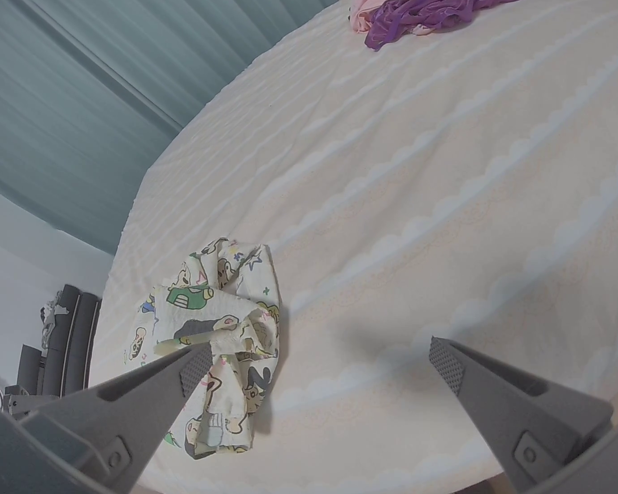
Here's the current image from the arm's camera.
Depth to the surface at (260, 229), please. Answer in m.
0.279 m
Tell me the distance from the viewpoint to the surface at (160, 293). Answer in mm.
207 mm
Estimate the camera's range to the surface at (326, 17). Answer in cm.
65.6 cm
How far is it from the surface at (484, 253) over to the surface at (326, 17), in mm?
1039 mm
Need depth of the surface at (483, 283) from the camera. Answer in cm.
12.8 cm
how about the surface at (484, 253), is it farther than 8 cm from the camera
Yes
